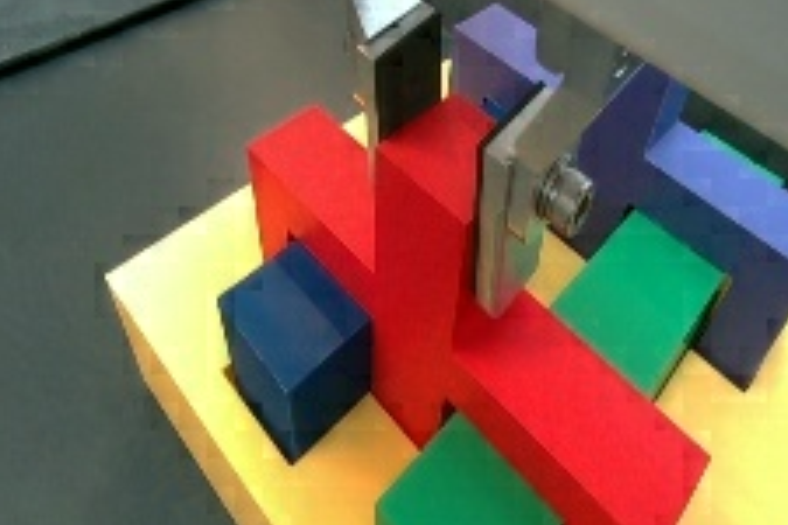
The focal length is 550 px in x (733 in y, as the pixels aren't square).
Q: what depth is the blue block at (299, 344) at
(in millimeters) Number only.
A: 163
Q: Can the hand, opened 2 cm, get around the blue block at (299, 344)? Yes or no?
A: no
